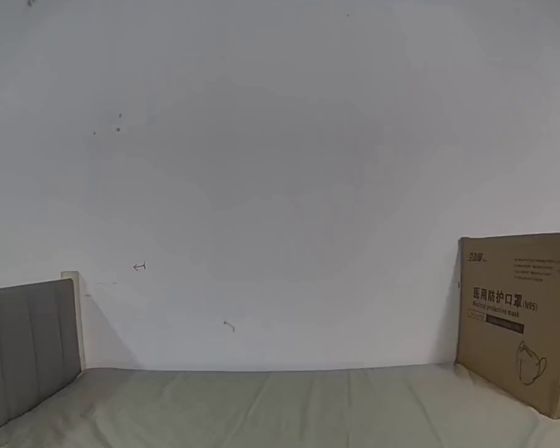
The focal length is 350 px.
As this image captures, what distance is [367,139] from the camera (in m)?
1.319

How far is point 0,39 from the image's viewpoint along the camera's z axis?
1.247 meters

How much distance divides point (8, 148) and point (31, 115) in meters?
0.176

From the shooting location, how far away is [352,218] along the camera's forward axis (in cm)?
128.6

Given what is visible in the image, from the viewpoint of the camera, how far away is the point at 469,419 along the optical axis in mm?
730

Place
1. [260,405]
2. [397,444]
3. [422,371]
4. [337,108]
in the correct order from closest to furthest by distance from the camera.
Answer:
[397,444] → [260,405] → [422,371] → [337,108]

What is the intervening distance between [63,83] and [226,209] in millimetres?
916

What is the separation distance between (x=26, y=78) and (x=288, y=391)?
1689 millimetres

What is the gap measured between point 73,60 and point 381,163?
134.5 cm

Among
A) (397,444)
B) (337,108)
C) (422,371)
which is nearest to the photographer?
(397,444)

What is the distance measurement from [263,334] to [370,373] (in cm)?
41.1

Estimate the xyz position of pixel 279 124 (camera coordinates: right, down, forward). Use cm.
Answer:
(0.3, -37.2, 129.5)

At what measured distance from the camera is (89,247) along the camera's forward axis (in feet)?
3.929

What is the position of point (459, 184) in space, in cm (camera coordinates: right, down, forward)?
(73.3, -18.2, 133.2)

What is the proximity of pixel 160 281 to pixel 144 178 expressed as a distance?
0.392m

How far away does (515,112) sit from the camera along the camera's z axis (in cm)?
138.7

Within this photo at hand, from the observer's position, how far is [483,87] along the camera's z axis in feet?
4.546

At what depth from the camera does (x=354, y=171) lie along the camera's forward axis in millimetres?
1303

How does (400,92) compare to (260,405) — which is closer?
(260,405)

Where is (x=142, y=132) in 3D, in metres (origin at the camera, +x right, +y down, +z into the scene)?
(-0.511, -0.363, 1.253)

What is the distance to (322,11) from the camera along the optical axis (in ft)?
4.473

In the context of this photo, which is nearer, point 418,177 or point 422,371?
point 422,371
